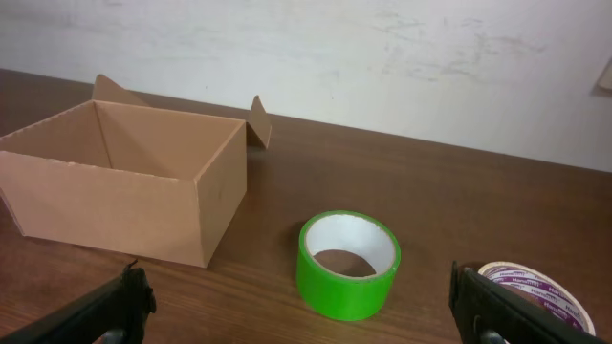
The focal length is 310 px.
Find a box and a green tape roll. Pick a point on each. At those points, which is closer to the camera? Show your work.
Box: pixel (166, 161), depth: about 40.2 cm
Green tape roll: pixel (347, 297), depth: about 24.7 cm
Depths: 24.7 < 40.2
Closer to the camera: green tape roll
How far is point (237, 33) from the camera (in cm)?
58.1
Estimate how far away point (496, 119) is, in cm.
55.4
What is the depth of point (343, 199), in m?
0.413
